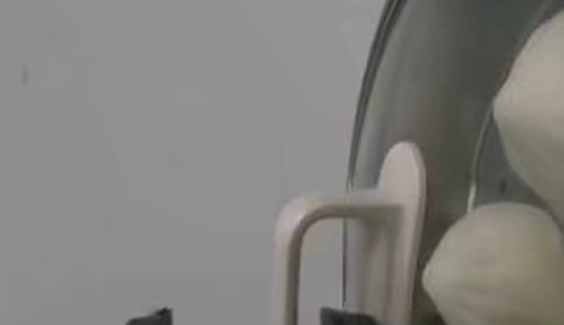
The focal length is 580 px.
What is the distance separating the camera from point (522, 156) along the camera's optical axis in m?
0.224

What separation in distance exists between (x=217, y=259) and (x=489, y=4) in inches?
12.31

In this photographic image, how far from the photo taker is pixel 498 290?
0.839 feet

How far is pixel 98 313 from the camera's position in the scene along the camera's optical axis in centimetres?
47.9

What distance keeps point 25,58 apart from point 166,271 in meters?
0.218

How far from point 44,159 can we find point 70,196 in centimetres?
3.8

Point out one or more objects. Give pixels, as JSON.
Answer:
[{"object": "glass cover", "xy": [444, 39]}]

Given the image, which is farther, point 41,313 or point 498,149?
point 41,313

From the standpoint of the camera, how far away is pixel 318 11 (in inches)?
19.88

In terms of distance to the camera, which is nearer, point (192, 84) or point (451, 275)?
point (451, 275)

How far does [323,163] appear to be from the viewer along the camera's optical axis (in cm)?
50.7

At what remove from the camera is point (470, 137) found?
0.302 meters

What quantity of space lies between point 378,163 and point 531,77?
4.66 inches

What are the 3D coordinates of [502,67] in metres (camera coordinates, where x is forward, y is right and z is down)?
(0.279, 0.101, -0.043)

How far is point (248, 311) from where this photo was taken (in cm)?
49.8

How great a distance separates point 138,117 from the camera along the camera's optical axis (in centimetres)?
48.3

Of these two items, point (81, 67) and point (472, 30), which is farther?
point (81, 67)

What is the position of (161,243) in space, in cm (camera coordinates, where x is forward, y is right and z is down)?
(48.6, -10.5, 7.0)
